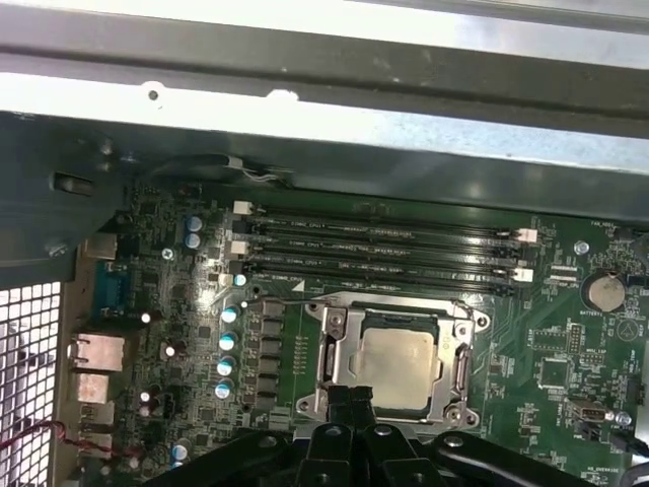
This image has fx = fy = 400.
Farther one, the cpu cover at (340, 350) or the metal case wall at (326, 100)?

the cpu cover

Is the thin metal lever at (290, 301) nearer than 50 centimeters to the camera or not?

yes

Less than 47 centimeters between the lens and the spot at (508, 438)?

yes

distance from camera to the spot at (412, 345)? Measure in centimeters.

21.5 centimeters

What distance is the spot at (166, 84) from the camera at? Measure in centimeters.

7.1 centimeters

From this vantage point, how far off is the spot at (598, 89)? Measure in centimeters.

7.0 centimeters

